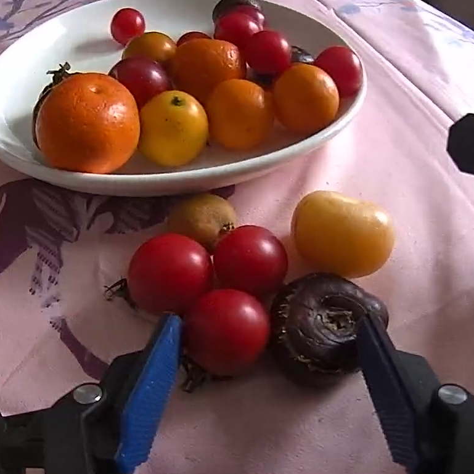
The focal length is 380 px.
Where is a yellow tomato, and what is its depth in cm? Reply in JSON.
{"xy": [343, 233], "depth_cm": 14.1}
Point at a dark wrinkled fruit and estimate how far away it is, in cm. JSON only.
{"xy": [322, 329], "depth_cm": 12.6}
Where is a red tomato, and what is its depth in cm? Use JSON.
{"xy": [227, 331], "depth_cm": 11.9}
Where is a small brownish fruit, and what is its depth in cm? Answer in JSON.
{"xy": [202, 220], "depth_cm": 14.9}
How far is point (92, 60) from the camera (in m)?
0.252
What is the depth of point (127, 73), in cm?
17.8
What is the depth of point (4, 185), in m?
0.175
